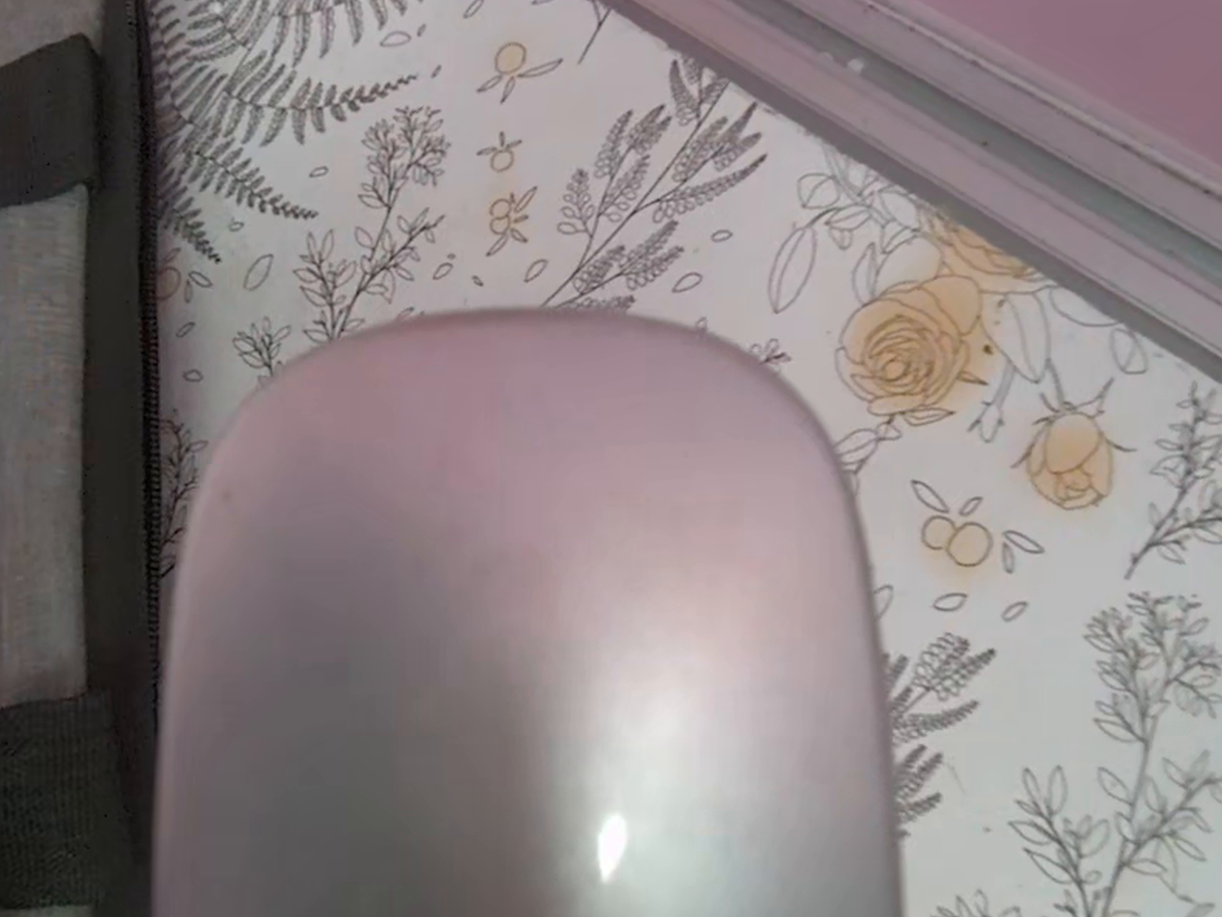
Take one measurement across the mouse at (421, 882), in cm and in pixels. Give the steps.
Real span ≈ 5.5 cm
Edges: (152, 882), (897, 882)
Span in the image = 897 - 152 = 745 px
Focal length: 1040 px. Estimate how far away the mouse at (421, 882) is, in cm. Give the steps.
Depth = focal length · real span / span in the image = 1040 · 5.5 / 745 = 7.7 cm
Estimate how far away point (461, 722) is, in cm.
7.5
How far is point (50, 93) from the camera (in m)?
0.250
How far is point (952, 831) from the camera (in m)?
0.207
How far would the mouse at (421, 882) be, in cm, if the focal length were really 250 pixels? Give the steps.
Depth = focal length · real span / span in the image = 250 · 5.5 / 745 = 1.8 cm
